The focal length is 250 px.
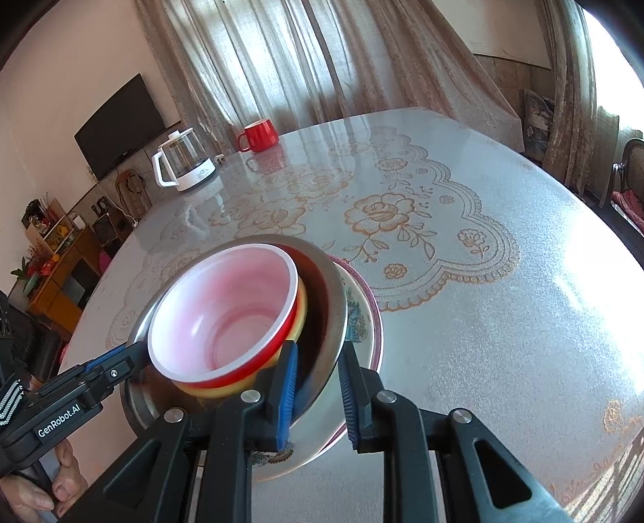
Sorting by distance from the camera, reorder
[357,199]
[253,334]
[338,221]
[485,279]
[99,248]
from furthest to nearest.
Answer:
[99,248] → [357,199] → [338,221] → [485,279] → [253,334]

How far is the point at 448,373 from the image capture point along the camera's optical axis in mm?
149

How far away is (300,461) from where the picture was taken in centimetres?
10.0

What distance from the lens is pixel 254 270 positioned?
0.589 feet

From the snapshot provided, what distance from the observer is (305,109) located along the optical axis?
159.7 centimetres

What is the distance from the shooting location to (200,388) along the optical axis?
112 millimetres

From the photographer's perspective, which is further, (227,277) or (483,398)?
(227,277)

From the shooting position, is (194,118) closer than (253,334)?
No

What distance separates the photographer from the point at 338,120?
0.732 metres

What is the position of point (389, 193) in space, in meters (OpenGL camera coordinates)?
(0.094, 0.095, -0.333)

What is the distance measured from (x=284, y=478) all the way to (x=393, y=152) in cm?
50.0

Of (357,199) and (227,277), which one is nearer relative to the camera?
(227,277)

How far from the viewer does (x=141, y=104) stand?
1.364m

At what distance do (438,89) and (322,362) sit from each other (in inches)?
70.75

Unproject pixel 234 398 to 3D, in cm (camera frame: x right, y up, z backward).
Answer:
(-2.9, -4.4, -7.0)

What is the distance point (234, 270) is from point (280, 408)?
13.4 centimetres

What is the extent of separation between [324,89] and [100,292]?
177.6cm

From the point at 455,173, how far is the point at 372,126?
1.185ft

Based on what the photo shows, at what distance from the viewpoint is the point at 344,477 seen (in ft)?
0.380

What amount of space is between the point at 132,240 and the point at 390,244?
64.5 cm

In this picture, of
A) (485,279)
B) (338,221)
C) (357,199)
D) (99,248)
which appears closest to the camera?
(485,279)

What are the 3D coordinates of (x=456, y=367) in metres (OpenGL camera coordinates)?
(0.097, -0.073, -0.150)

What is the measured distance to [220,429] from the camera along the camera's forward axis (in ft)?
0.181
